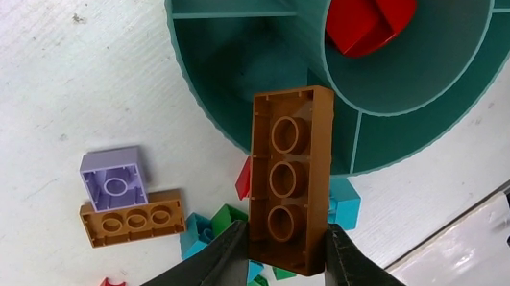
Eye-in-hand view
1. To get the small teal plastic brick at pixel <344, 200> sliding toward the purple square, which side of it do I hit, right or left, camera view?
right
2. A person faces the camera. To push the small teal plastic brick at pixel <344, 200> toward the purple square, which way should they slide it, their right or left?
right
